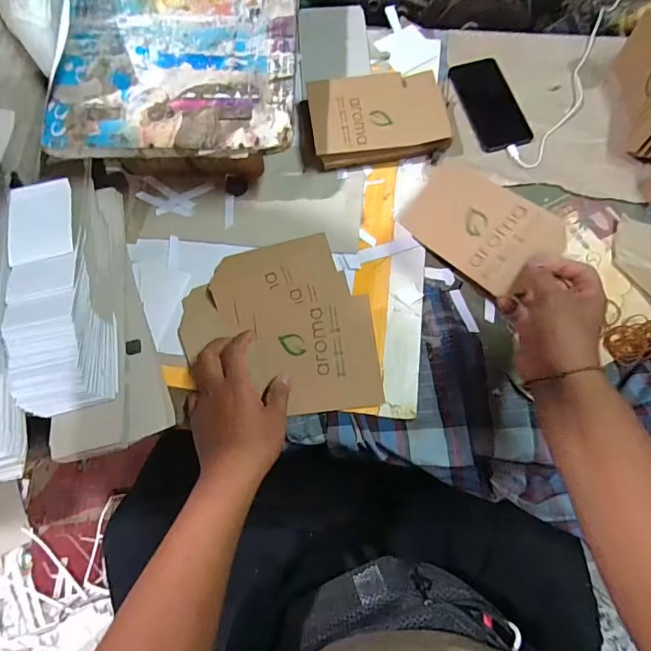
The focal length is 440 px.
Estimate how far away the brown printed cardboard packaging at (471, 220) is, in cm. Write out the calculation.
Endpoints: (431, 168), (559, 257)
True size: about 17.6 cm
Size in the image = sqrt((559 - 431)^2 + (257 - 168)^2) = 156 px
Depth = focal length * true size / size in the image = 440 * 17.6 / 156 = 49.6 cm
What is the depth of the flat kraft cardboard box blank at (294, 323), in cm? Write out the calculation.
Endpoints: (179, 329), (373, 329)
True size: about 23.4 cm
Size in the image = 373 - 179 = 194 px
Depth = focal length * true size / size in the image = 440 * 23.4 / 194 = 53.1 cm
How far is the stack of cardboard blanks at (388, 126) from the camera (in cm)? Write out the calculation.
Endpoints: (311, 127), (446, 108)
True size: about 19.7 cm
Size in the image = sqrt((446 - 311)^2 + (127 - 108)^2) = 136 px
Depth = focal length * true size / size in the image = 440 * 19.7 / 136 = 63.7 cm
